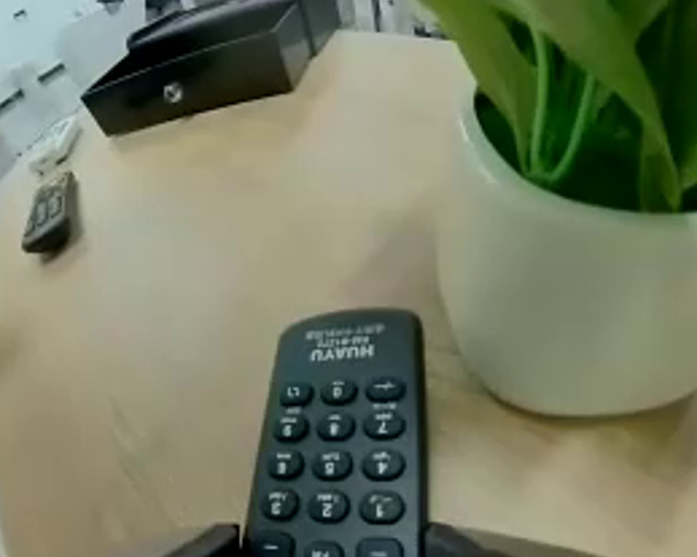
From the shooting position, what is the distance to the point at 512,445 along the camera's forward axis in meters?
0.13

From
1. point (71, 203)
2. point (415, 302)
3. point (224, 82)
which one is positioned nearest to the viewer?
point (415, 302)

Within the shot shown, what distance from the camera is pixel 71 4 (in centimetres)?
454.5

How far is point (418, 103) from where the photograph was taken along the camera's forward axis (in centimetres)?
30.6

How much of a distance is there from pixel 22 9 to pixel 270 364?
7060mm

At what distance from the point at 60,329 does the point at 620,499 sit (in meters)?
0.29

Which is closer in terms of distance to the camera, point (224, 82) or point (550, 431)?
point (550, 431)

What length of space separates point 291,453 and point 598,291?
3.53 inches

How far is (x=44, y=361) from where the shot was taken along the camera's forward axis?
0.665ft

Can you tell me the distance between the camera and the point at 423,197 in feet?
0.74

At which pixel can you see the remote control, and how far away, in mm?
[332, 550], 87 mm

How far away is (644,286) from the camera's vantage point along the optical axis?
88 millimetres

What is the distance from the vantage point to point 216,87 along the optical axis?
0.38 metres

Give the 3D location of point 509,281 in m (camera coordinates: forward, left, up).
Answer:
(0.112, -0.046, 0.000)

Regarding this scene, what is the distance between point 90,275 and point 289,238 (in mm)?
147

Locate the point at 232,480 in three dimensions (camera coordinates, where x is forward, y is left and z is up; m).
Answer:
(0.137, 0.043, -0.075)

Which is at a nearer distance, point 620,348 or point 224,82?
point 620,348

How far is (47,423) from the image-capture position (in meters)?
0.17
